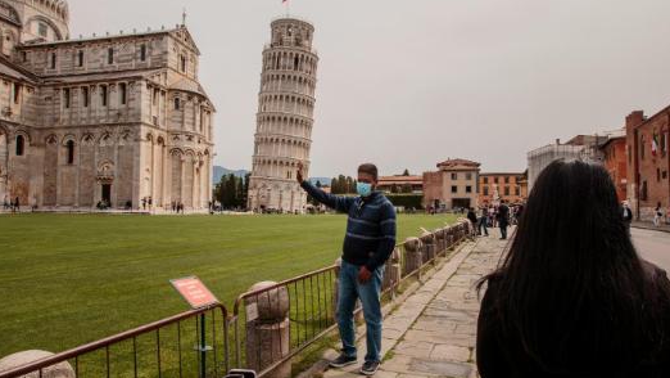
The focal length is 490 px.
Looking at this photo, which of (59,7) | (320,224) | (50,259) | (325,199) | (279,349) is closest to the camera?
(279,349)

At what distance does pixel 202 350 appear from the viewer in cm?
357

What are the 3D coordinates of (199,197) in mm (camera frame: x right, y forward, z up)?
(-15066, 54461, -949)

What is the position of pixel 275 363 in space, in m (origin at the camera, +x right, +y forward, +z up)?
(-0.55, 4.49, -1.60)

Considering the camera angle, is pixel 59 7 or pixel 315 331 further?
pixel 59 7

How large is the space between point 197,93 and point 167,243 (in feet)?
131

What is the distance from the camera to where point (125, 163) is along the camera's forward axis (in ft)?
159

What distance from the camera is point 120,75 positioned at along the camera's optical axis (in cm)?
4943

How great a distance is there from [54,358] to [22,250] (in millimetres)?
12683

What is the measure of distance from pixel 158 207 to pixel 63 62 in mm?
20314

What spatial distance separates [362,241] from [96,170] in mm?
50402

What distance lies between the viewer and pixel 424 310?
8061 mm

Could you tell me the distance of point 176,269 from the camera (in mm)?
10687

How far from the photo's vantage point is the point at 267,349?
14.9ft

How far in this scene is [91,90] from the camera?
4994 cm

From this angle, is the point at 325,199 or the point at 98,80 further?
the point at 98,80

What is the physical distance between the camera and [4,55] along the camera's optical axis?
2017 inches

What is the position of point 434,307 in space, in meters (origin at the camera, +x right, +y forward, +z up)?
(1.71, 8.30, -2.04)

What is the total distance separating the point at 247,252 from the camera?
46.3 feet

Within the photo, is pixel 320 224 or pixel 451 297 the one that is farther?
pixel 320 224

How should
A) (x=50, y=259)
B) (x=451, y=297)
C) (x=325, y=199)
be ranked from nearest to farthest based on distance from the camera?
(x=325, y=199) → (x=451, y=297) → (x=50, y=259)

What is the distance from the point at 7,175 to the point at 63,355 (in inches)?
2053

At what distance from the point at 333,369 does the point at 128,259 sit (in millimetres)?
8630
